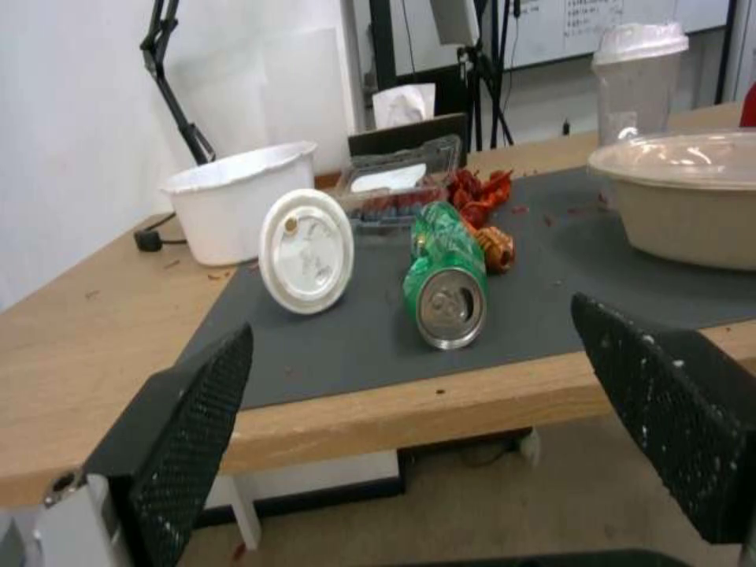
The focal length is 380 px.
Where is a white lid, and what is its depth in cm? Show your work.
Position in the image: (305, 235)
Edges: (260, 251), (353, 251)
Size in the image = 353 - 260 = 93 px
Real size: about 8.8 cm
Depth = focal length * real size / size in the image = 380 * 8.8 / 93 = 36.0 cm
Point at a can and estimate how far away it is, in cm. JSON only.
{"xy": [445, 288], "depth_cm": 28.6}
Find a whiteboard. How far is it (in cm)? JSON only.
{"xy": [557, 30], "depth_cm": 233.5}
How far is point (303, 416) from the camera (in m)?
0.273
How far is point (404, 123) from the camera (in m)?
0.783
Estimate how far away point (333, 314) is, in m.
0.378
